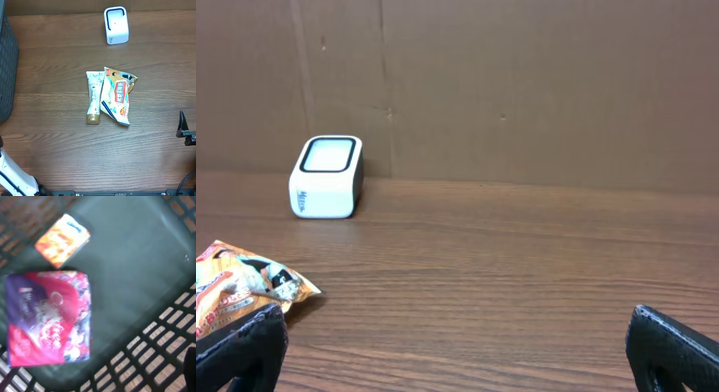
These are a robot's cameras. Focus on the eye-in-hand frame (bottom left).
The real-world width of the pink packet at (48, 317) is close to 11.3 centimeters.
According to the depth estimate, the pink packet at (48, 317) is 24.0 centimeters from the camera.
